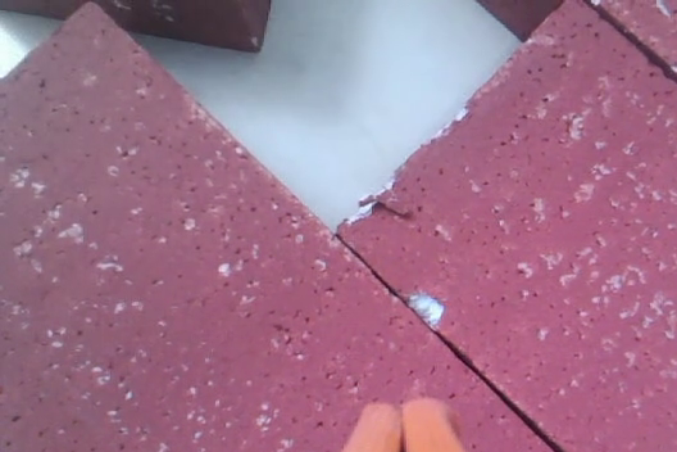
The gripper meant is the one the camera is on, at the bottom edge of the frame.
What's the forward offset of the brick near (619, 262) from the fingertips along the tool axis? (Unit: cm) 9.4
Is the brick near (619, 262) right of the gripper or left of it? right
